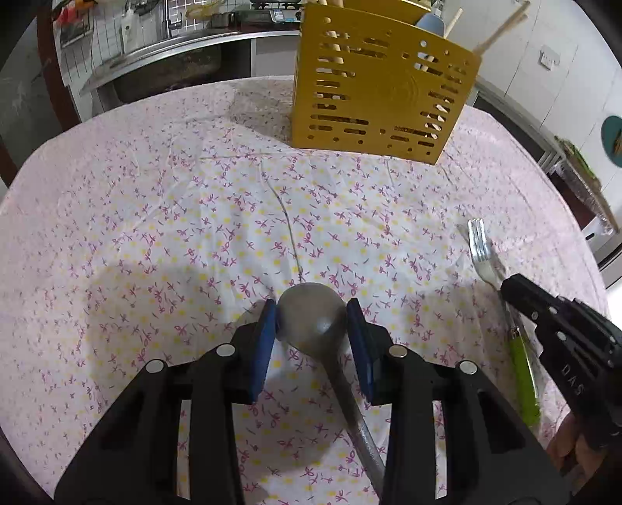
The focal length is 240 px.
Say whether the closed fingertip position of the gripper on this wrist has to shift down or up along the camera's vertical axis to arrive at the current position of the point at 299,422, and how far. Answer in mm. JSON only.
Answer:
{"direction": "down", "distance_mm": 51}

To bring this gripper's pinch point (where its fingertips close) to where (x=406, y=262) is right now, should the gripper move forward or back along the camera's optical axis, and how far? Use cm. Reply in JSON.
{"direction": "forward", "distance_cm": 1.9}

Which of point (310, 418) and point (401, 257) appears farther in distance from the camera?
point (401, 257)

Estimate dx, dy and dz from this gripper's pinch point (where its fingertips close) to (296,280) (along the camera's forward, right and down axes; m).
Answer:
(0.004, -0.008, -0.016)

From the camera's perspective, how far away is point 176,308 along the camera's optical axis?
11.7 cm

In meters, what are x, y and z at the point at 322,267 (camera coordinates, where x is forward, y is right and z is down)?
(0.141, 0.007, 0.012)

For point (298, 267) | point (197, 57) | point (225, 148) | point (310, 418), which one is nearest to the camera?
point (310, 418)

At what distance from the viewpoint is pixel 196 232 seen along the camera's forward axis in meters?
0.143

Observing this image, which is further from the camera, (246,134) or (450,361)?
(246,134)

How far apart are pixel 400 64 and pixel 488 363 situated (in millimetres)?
225

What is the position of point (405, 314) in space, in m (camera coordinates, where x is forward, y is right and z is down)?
(0.131, 0.056, 0.040)

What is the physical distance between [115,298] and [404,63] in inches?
10.28

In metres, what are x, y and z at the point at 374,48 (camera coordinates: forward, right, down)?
(0.125, 0.046, -0.144)

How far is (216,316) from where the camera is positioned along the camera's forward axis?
4.66 inches

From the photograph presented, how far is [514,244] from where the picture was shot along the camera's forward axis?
6.85 inches

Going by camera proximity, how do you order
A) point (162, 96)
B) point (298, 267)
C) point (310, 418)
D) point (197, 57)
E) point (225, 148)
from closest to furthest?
point (310, 418) < point (298, 267) < point (225, 148) < point (162, 96) < point (197, 57)

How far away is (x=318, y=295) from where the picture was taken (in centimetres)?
12.1

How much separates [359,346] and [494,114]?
4.516ft

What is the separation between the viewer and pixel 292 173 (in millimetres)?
179

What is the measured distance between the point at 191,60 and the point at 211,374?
0.955m

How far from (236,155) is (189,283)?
115mm

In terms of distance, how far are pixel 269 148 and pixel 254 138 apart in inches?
0.94

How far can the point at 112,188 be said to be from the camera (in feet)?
0.503

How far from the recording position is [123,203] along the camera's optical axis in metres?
0.147

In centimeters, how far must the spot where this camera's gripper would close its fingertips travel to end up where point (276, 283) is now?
2.4

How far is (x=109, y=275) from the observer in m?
0.118

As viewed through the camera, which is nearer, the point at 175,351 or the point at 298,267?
the point at 175,351
